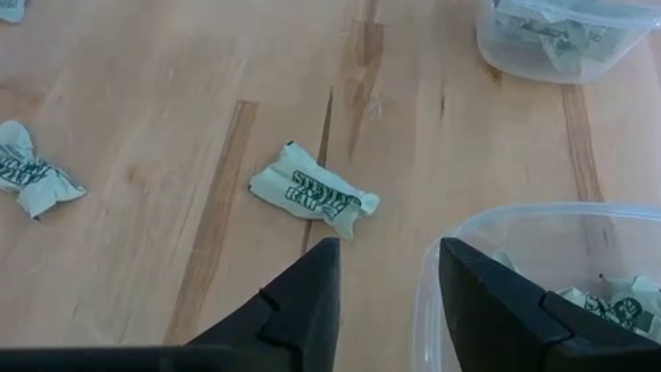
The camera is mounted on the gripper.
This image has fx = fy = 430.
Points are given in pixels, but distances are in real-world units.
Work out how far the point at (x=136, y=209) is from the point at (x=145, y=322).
0.047 meters
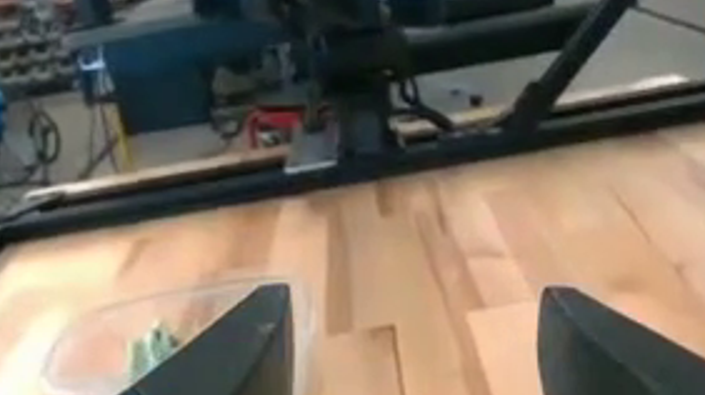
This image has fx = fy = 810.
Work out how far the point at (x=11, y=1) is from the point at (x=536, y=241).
3.442 meters
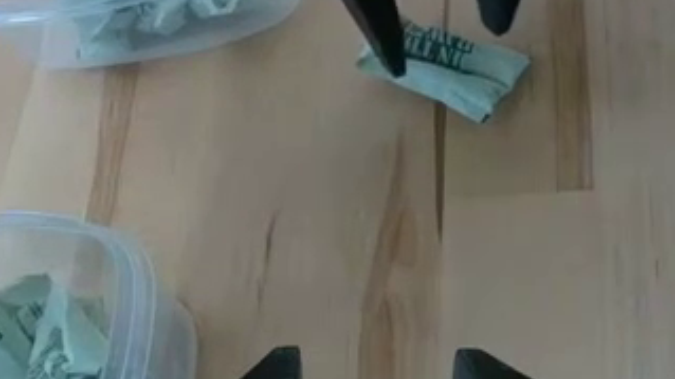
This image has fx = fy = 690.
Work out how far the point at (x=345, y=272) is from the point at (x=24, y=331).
0.094 meters
